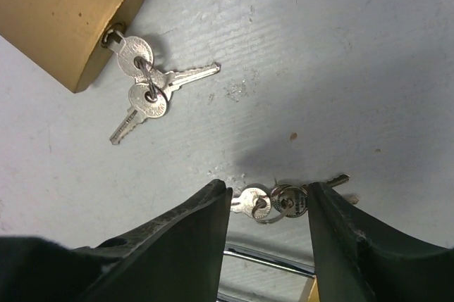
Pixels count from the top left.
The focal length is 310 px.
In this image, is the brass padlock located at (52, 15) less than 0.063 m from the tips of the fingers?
no
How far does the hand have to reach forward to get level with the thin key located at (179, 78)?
about 0.040 m
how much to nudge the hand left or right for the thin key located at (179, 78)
0.043 m to the left
